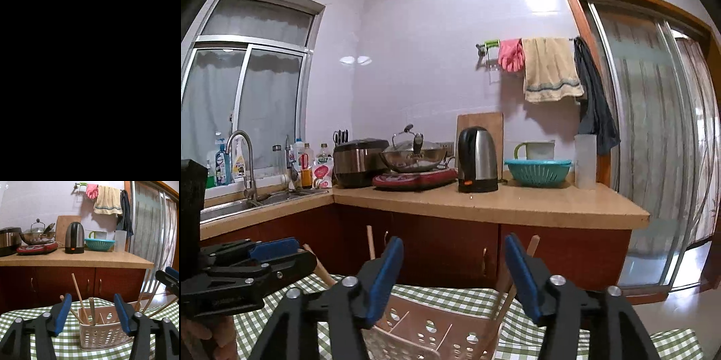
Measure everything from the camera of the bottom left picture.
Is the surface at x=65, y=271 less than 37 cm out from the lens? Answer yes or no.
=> No.
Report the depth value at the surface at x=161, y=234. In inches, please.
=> 49.0 in.
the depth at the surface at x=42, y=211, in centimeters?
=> 88.6 cm.
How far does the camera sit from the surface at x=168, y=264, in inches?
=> 63.8 in.
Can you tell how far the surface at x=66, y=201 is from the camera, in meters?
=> 0.884 m.
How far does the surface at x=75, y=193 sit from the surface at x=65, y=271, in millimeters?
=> 914 mm.
